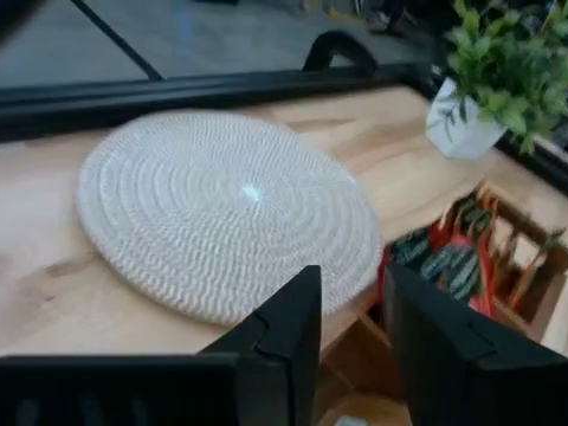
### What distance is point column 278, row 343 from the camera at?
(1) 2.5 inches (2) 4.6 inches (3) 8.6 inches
(1)

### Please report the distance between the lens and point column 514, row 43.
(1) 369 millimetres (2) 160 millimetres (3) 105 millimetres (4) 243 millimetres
(1)

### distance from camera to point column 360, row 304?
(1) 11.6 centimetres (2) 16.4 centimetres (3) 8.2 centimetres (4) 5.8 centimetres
(2)

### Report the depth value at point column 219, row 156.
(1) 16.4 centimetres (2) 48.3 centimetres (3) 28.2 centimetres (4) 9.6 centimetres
(3)

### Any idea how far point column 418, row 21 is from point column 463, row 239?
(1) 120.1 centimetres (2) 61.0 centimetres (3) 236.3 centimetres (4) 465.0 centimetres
(4)

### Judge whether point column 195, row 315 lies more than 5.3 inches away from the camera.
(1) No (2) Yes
(2)

